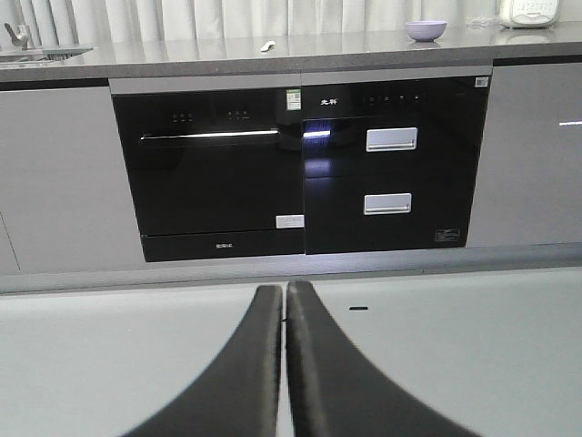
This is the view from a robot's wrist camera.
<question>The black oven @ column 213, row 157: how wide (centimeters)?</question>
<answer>57cm</answer>
